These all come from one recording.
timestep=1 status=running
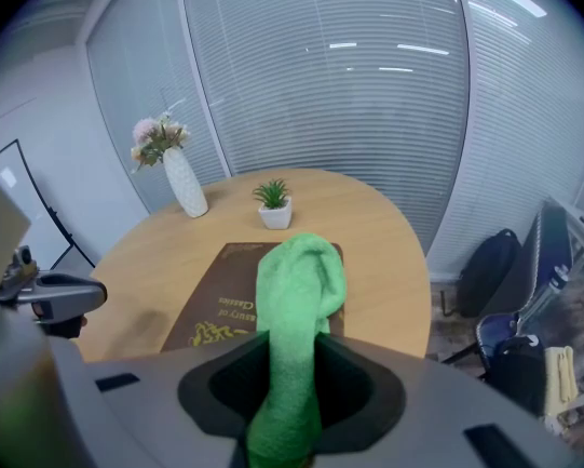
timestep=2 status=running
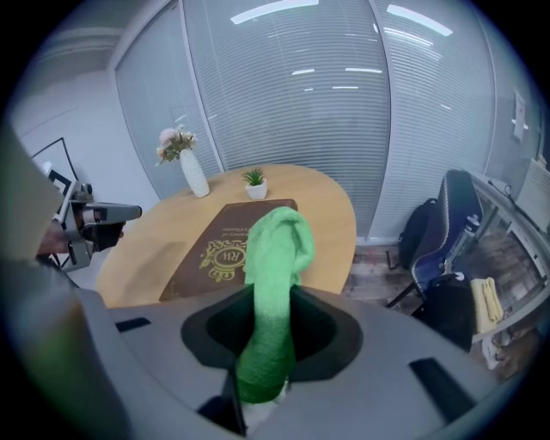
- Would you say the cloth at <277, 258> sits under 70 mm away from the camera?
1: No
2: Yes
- 1
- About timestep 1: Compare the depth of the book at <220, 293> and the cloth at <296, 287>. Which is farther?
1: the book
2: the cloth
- 1
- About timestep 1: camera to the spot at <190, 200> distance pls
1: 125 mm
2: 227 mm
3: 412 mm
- 3
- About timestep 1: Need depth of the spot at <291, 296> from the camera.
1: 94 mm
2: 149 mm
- 1
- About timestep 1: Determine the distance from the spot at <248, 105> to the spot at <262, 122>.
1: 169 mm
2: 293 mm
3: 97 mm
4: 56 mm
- 3
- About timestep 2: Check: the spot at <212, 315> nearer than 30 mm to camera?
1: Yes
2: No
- 2
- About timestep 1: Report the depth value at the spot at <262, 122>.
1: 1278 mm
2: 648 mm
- 2
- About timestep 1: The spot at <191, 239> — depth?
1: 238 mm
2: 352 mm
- 2
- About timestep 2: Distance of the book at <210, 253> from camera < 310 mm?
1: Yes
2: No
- 1
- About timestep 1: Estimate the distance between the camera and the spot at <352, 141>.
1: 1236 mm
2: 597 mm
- 2
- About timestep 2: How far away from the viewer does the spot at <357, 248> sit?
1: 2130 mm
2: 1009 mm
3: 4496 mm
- 2
